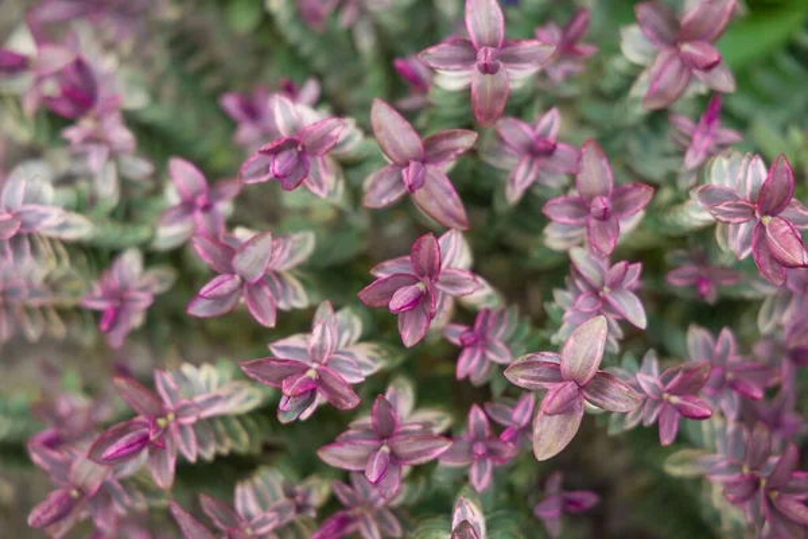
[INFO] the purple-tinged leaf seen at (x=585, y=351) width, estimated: 1.1 centimetres
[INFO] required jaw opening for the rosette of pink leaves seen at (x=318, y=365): 3.3 centimetres
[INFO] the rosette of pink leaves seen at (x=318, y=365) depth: 34.9 centimetres
